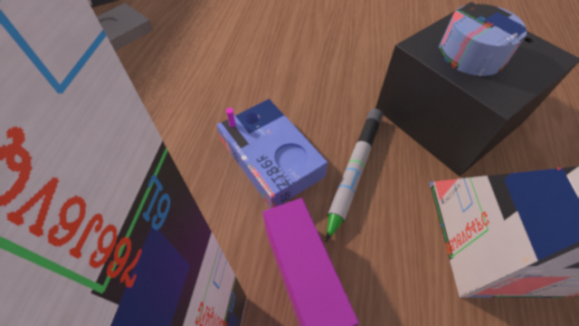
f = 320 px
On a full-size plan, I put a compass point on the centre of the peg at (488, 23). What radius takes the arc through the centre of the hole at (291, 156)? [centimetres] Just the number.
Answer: 14.8
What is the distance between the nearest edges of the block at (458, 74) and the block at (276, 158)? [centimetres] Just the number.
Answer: 8.6
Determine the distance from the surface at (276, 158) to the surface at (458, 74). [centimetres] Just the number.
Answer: 14.5
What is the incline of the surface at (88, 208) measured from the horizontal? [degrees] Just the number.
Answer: 90
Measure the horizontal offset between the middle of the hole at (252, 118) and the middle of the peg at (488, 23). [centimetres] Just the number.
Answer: 17.0
